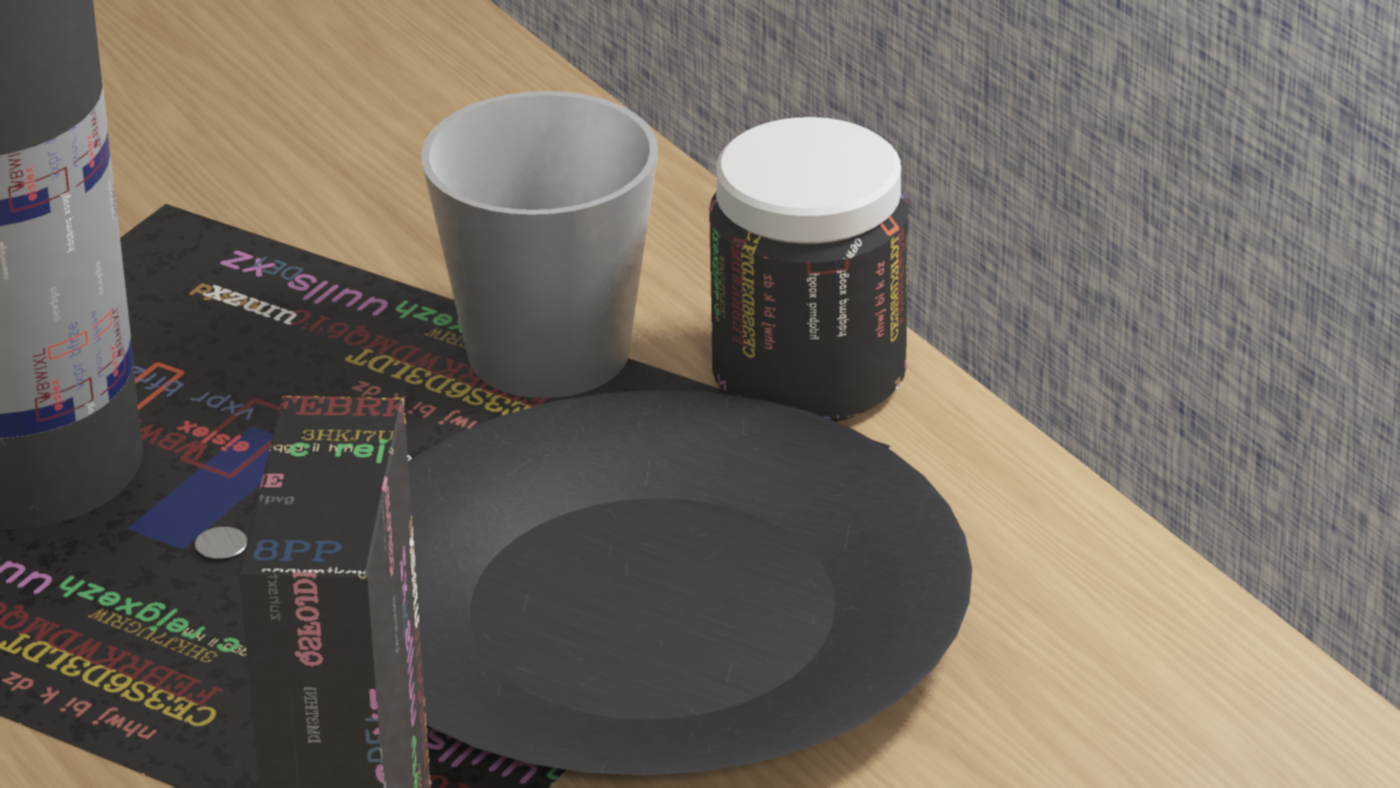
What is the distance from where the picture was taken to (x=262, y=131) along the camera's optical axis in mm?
1794

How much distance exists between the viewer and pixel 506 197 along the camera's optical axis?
1652 mm

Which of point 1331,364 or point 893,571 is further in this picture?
point 1331,364

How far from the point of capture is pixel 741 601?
4.978 feet

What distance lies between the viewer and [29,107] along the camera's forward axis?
1.477 metres

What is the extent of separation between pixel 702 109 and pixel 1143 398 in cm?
38.2

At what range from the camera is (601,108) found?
163.3 cm

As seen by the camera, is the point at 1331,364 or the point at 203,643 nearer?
the point at 203,643

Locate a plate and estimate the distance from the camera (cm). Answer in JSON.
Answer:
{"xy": [674, 581], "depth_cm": 152.8}

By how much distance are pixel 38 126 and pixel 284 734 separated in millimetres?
284

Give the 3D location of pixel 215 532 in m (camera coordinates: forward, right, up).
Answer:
(1.560, -0.173, -0.049)

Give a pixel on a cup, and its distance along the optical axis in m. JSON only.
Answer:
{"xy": [547, 264], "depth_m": 1.585}

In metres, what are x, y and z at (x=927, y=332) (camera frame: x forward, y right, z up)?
(2.221, 0.115, 0.031)

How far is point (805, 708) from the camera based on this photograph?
1.455 metres

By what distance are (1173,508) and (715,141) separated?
1.295 feet

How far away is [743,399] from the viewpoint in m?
1.593

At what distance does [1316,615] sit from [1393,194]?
0.242 m

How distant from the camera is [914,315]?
2226mm

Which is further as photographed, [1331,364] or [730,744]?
[1331,364]
